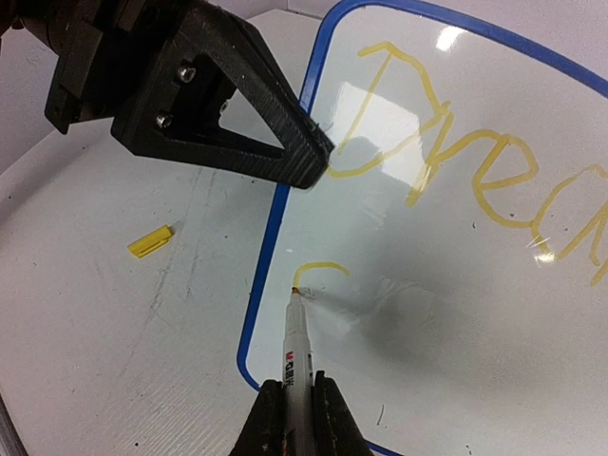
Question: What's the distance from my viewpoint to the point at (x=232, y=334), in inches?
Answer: 9.0 in

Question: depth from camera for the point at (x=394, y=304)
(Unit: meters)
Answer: 0.130 m

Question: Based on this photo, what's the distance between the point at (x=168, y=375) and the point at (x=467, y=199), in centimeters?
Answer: 22.2 cm

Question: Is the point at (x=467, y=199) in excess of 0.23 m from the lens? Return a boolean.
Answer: false

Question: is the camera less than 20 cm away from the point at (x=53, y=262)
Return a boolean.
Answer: false

